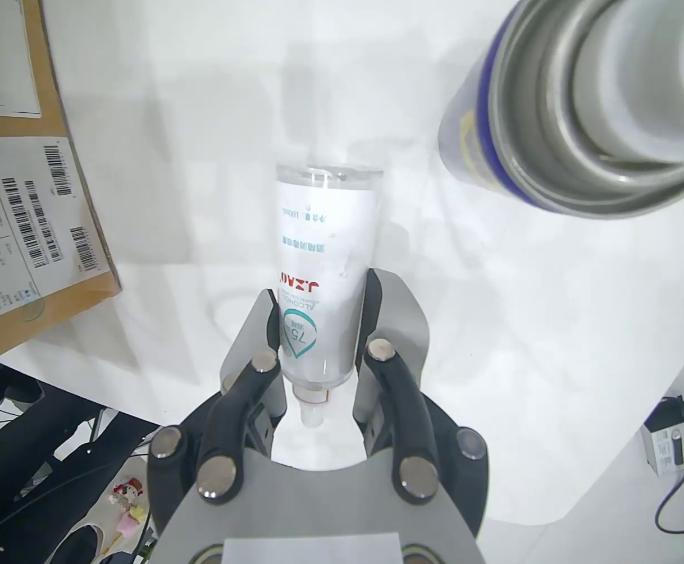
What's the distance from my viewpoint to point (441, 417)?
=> 7.7cm.
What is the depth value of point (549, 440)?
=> 17.3cm.
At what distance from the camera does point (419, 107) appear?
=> 11.6cm.
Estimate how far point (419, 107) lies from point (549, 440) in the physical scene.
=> 21.3cm.
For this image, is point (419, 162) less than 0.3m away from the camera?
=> Yes.
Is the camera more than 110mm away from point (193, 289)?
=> Yes.
